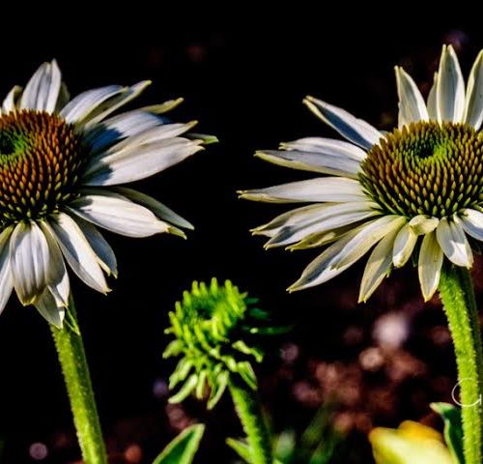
Prompt: What's the camera depth reading for the spiky flower disc at [213, 339]?
Response: Around 456 millimeters

Prompt: Please verify whether the lens is less than 300 millimeters from the white petal at [309, 191].
Response: No

Prompt: i need the depth for the spot at pixel [440, 101]
Response: Around 493 millimeters

